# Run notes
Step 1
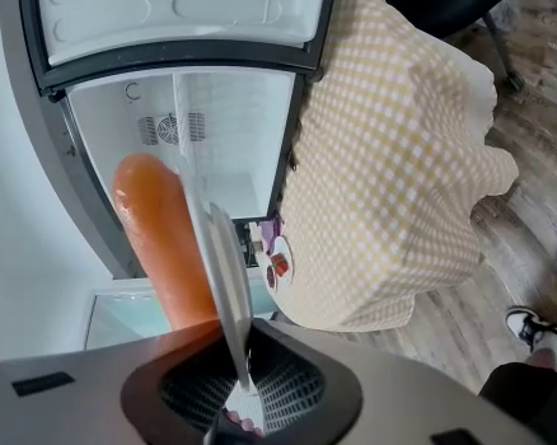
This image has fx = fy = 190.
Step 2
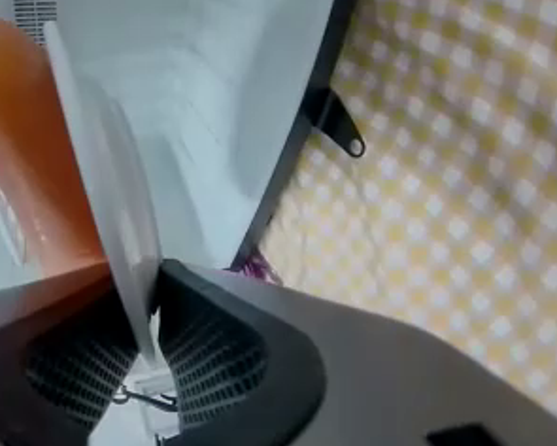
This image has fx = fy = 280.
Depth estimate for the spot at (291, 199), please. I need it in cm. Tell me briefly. I'd say 27 cm.
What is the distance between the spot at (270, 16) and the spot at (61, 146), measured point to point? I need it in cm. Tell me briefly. That's roughly 16 cm.
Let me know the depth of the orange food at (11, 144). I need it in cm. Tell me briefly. 6 cm.
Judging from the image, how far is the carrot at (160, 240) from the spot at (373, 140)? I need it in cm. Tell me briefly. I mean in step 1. Around 25 cm.
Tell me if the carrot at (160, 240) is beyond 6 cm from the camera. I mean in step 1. Yes
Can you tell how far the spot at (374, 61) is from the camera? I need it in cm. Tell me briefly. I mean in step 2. The depth is 17 cm.
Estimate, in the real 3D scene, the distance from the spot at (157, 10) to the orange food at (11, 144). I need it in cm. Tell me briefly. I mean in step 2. Around 25 cm, point to point.
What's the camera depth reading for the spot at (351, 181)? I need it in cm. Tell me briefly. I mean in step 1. The spot at (351, 181) sits about 27 cm away.
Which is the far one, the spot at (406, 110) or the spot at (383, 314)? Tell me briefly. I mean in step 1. The spot at (383, 314) lies farther out.
